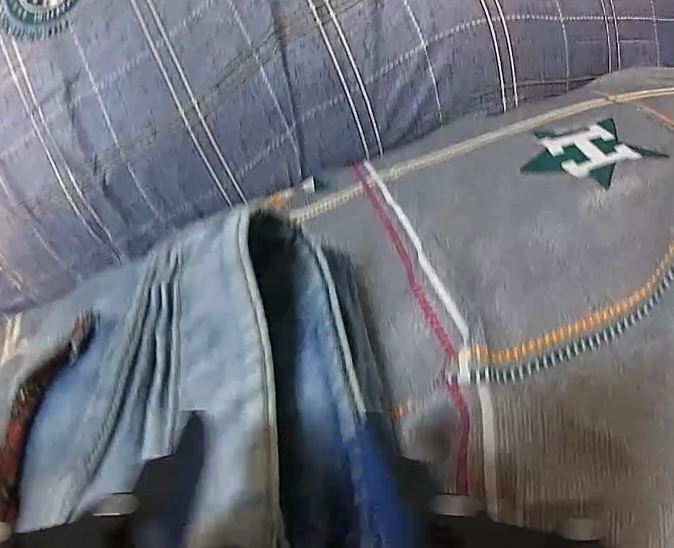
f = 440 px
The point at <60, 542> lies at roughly 6 centimetres from the camera.
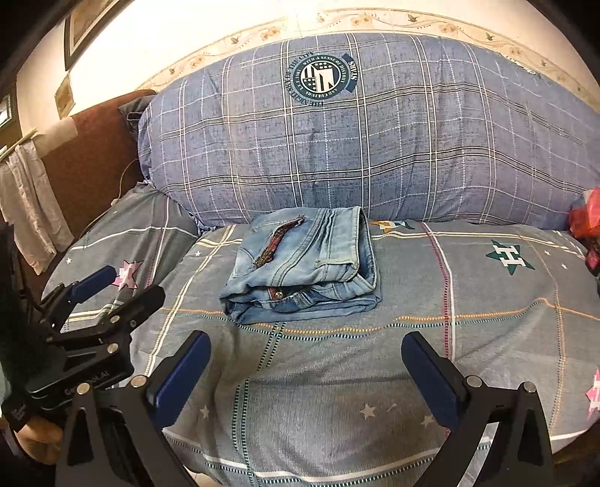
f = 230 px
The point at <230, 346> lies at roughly 29 centimetres from the camera.
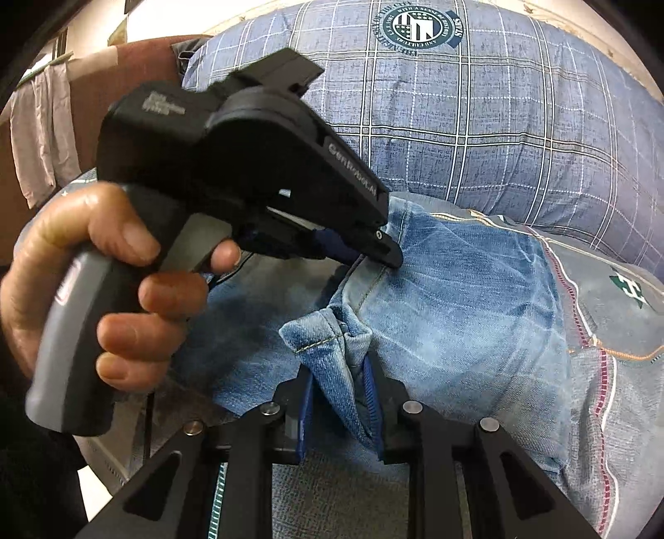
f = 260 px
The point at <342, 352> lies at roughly 11 centimetres from the camera.
